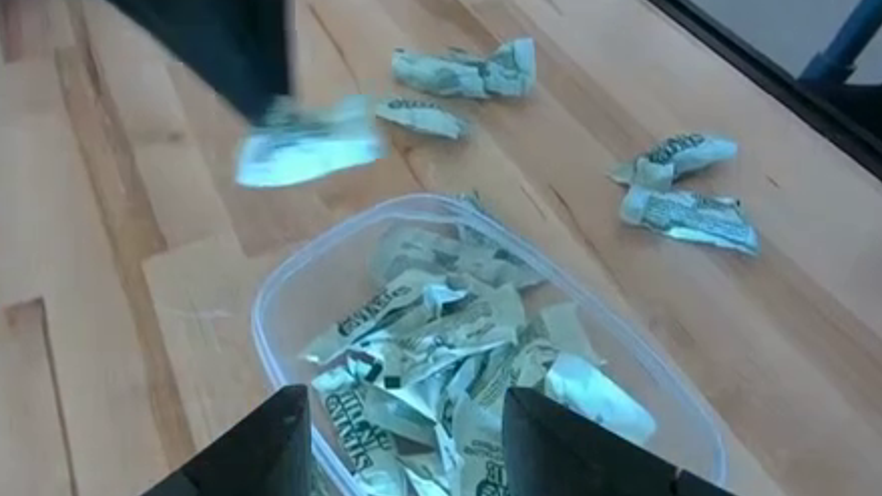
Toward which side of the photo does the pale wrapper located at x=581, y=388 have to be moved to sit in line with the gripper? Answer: Left
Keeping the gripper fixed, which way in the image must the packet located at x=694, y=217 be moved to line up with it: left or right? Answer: Left
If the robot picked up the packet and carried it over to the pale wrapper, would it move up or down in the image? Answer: Down
